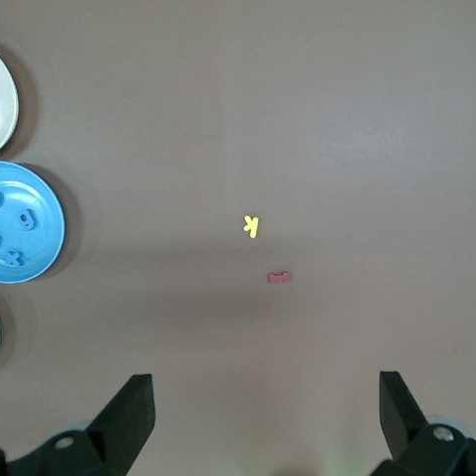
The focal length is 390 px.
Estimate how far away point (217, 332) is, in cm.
66.0
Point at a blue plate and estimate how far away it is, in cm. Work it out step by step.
Location: (17, 212)
Edges: (18, 165), (18, 282)
Size in the image = 282 - 165 = 117 px
Physical size ≈ 19.0 cm
Depth = focal length · physical size / size in the image = 390 · 19.0 / 117 = 63.3 cm
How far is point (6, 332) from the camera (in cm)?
66.8
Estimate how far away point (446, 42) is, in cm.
58.3
